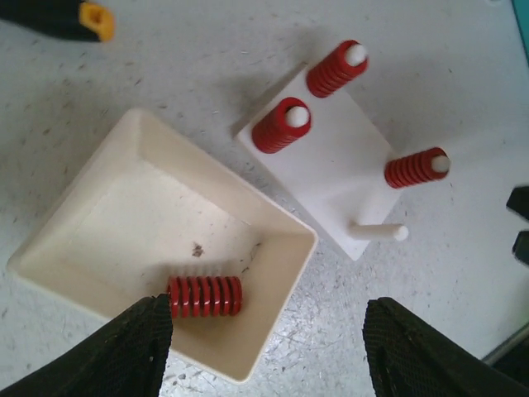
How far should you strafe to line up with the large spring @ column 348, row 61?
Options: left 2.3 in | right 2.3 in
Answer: right 2.3 in
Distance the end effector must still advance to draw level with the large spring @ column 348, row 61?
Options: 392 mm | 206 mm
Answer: 206 mm
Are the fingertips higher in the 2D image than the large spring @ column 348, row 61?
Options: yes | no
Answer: no
